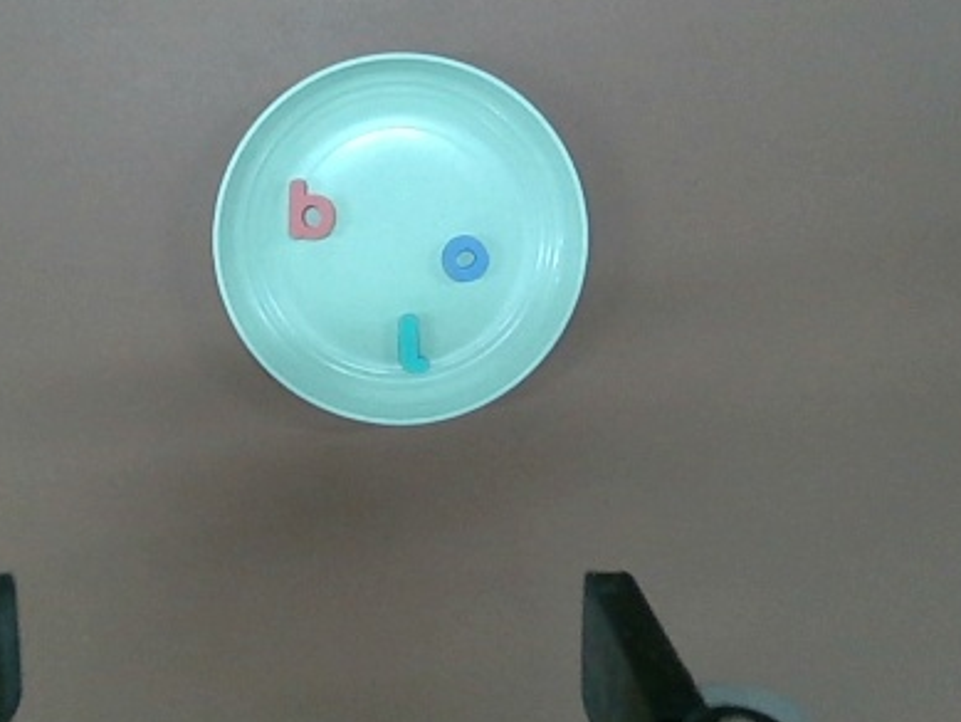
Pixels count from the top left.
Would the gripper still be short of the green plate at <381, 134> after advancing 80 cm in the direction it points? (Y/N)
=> N
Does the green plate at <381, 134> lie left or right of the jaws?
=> right
